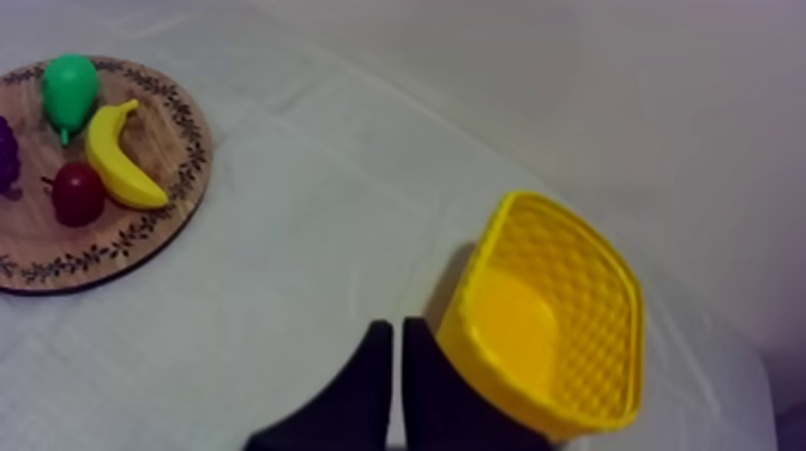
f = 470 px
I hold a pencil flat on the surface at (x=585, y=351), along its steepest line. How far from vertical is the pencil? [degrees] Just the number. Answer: 19
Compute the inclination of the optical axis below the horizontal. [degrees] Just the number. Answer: 44
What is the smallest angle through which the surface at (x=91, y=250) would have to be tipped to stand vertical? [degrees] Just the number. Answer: 83
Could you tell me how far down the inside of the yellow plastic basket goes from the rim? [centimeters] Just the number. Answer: 10.1
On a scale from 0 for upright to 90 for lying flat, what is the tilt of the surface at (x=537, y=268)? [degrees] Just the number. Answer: 12
